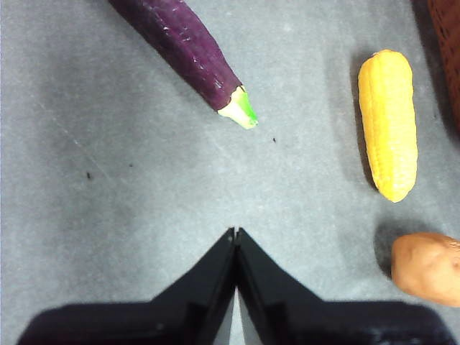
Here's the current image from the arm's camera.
Query: To get the potato sliding toward the eggplant, which side of it do I hit, left or right, camera view?
A: left
B: right
Result: B
Query: If the eggplant and the potato were swept leftward together in the camera's view, which of the potato or the eggplant would be at the back, liable to be bumped from behind?
A: the potato
B: the eggplant
Result: A
